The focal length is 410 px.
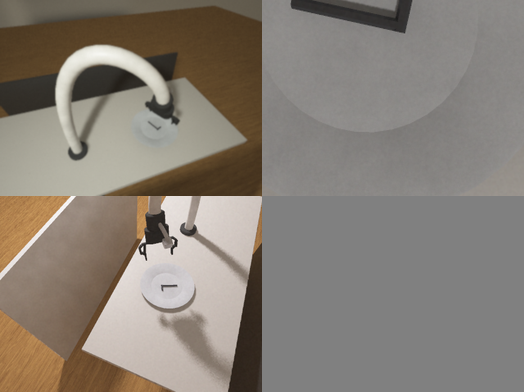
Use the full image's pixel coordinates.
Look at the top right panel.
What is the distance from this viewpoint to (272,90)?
0.892 feet

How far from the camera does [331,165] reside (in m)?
0.272

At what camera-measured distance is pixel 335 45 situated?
0.873 feet

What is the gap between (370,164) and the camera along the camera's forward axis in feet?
0.889

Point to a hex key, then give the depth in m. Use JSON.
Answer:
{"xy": [361, 15], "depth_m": 0.255}
